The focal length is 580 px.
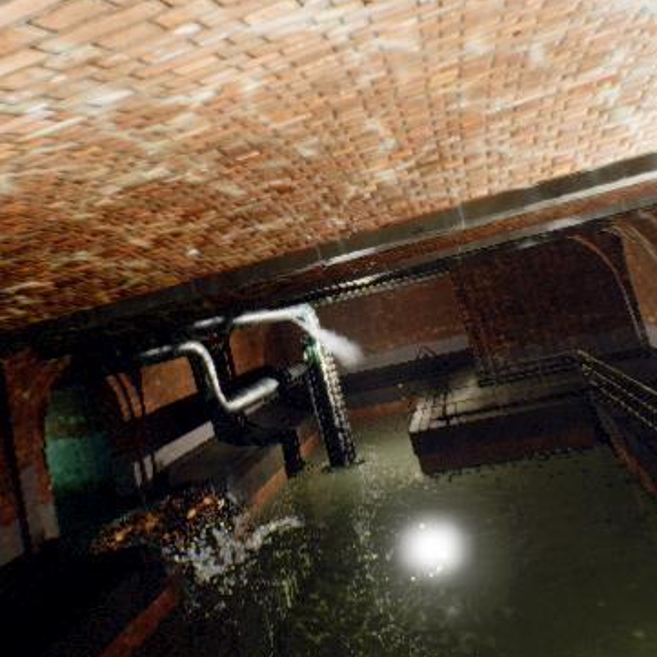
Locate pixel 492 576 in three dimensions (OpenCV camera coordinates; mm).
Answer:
(4465, 6676, 17726)

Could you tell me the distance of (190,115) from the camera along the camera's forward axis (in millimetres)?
2288

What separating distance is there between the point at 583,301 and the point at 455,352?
1099 cm

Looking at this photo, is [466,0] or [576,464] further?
[576,464]

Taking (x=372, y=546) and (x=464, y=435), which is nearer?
(x=464, y=435)

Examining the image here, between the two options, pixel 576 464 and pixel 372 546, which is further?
pixel 372 546

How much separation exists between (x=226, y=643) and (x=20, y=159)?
15.2m

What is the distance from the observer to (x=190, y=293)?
5420mm

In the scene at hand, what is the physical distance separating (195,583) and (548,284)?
13158mm

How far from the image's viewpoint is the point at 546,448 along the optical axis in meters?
17.1

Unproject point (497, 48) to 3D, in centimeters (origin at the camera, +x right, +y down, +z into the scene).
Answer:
(74, -124, 246)

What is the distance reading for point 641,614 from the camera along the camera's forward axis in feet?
50.4

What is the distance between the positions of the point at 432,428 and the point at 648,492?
19.3 ft

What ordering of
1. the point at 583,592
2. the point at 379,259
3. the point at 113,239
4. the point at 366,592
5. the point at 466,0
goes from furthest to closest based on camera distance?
the point at 366,592 > the point at 583,592 > the point at 379,259 > the point at 113,239 > the point at 466,0

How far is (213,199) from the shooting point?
375 cm

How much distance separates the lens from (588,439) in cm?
1688

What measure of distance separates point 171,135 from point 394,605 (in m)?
19.2

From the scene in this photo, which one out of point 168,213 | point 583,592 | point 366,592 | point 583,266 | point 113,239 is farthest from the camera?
point 366,592

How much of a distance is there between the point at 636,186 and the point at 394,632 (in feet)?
46.0

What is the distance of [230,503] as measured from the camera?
52.7 ft

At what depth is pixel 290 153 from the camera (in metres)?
3.25

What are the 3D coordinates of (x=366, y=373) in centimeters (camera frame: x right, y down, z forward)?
(185, 210, 3039)

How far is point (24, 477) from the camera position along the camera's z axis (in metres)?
12.0
